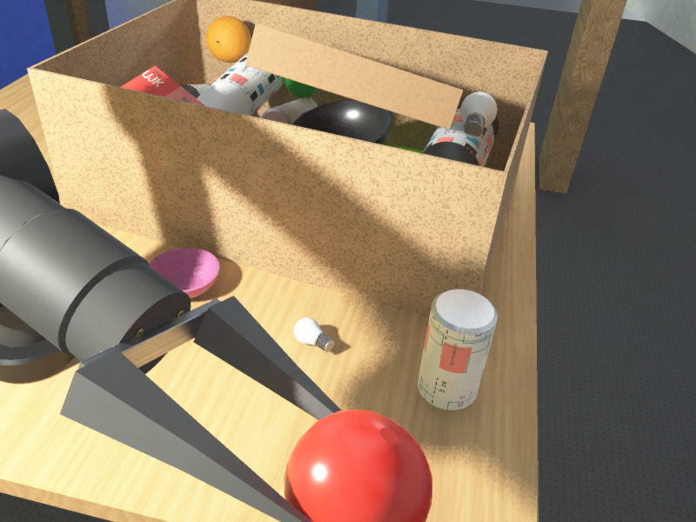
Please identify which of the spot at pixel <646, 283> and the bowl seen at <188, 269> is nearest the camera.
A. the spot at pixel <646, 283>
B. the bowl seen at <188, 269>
B
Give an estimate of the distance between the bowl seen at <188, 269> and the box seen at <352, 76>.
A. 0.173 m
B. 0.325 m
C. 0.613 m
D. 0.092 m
B
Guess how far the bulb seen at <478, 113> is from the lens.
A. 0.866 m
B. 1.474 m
A
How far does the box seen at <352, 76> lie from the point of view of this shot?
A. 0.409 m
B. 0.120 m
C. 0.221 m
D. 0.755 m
D
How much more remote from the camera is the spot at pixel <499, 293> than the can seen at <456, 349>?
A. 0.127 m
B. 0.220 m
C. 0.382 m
B
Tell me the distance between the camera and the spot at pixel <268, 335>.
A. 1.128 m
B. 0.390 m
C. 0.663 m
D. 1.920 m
B
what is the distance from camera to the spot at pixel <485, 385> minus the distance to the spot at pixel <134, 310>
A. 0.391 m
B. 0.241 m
A
